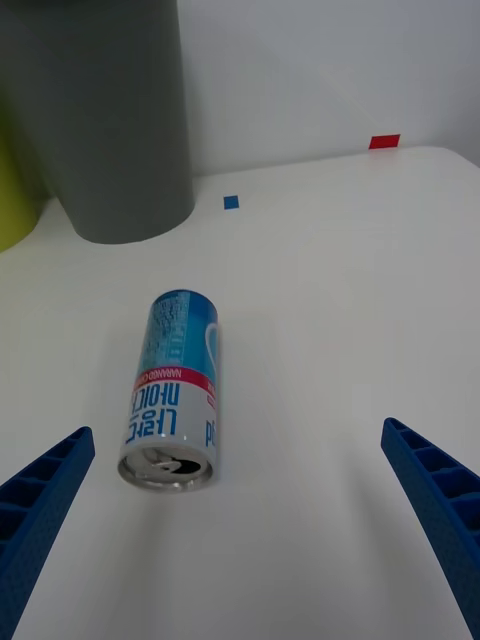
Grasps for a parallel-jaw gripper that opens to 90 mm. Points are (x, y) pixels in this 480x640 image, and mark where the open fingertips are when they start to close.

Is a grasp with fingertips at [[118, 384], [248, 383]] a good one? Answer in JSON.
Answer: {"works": true}

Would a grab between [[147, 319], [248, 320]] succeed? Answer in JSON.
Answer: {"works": false, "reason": "off_balance"}

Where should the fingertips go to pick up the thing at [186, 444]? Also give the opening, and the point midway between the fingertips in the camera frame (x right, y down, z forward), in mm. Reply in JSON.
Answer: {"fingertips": [[131, 387], [234, 379]], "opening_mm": 70, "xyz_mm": [-36, 41, 264]}

